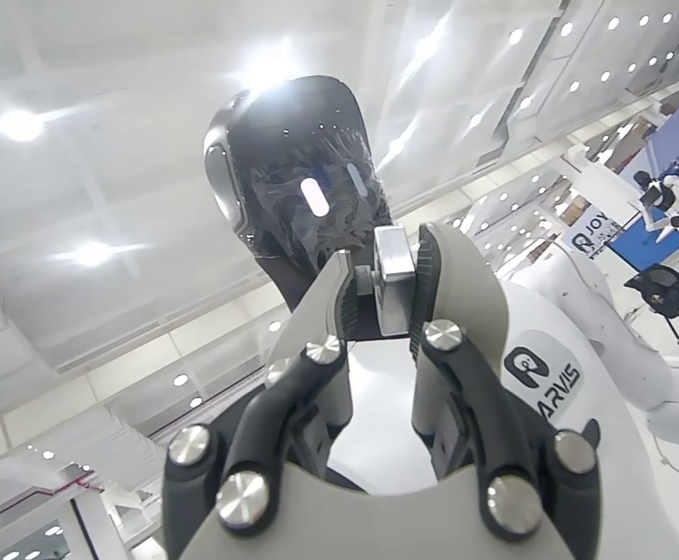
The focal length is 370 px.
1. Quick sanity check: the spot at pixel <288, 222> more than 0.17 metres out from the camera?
yes
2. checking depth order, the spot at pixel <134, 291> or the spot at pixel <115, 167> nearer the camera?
the spot at pixel <115, 167>
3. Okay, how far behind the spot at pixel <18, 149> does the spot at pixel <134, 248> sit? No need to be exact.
~1.1 metres
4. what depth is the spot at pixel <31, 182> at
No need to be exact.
~2.8 metres
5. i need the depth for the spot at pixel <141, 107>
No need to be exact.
~2.7 metres
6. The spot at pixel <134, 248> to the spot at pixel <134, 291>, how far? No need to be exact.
~0.6 metres
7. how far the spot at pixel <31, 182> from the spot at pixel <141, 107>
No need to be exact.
~1.0 metres
